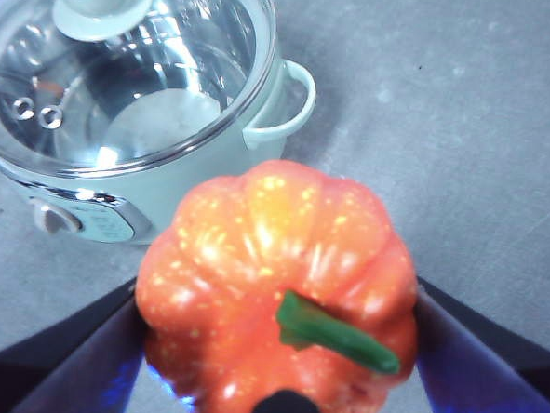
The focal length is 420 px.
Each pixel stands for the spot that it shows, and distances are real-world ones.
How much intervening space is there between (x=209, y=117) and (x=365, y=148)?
162 mm

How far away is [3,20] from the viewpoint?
0.354m

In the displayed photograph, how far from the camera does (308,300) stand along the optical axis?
9.1 cm

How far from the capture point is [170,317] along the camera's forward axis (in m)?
0.092

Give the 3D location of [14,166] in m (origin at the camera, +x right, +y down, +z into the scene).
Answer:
(-0.174, -0.026, 0.283)

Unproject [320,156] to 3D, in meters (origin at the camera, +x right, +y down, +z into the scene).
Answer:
(0.047, -0.051, 0.429)

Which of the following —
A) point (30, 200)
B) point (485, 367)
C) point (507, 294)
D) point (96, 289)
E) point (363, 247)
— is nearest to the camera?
point (485, 367)

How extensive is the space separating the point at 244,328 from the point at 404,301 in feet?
0.125

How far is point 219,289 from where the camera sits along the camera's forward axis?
93 mm

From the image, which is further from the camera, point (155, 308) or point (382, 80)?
point (382, 80)

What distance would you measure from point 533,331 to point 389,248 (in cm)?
31.4

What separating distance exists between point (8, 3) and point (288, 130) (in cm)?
27.0

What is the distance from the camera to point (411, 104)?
45.1cm

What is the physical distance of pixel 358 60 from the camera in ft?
1.586

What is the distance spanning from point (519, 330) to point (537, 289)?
0.040 meters

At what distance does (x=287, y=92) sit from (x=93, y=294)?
245 millimetres

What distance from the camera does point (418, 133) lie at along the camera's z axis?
17.06 inches

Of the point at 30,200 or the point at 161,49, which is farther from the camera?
the point at 161,49

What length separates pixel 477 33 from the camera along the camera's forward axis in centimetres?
48.9

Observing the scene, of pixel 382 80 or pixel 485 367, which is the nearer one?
pixel 485 367

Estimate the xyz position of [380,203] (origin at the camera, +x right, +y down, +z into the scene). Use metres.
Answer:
(0.028, -0.001, 0.110)

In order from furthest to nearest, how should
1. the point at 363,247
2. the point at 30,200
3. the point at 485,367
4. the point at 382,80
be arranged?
1. the point at 382,80
2. the point at 30,200
3. the point at 363,247
4. the point at 485,367

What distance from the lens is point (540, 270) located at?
0.362 metres
